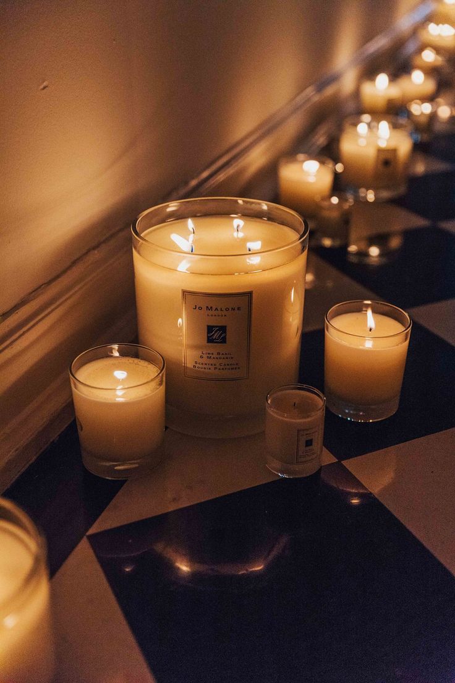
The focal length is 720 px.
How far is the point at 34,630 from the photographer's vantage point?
0.45 meters

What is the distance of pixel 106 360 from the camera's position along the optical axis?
2.39 feet

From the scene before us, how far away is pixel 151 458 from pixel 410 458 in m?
0.27

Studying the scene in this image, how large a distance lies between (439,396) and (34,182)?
0.51m

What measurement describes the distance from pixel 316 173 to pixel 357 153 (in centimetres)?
18

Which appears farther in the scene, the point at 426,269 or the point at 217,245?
the point at 426,269

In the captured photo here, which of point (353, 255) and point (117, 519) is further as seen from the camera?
point (353, 255)

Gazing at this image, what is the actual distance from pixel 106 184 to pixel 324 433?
15.0 inches

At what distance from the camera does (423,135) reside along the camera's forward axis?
1.74 meters

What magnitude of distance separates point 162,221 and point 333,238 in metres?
0.49

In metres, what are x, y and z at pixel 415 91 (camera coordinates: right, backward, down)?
(0.49, -1.89, -0.66)

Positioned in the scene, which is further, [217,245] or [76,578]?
[217,245]

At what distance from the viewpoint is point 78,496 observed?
692mm

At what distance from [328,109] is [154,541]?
1365 mm

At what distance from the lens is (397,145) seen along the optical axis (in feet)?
4.54

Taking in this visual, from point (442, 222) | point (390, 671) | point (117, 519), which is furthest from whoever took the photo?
point (442, 222)

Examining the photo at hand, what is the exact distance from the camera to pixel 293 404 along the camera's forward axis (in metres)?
0.71

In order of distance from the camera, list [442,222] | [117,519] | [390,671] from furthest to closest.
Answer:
[442,222], [117,519], [390,671]

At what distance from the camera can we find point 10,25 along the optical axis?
62cm

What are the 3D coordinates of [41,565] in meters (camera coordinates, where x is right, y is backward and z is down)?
(-0.11, -0.43, 0.13)

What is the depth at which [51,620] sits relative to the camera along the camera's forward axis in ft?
1.64

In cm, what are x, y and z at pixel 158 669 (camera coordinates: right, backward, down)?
(-5, -53, 24)

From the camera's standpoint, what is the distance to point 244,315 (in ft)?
2.27
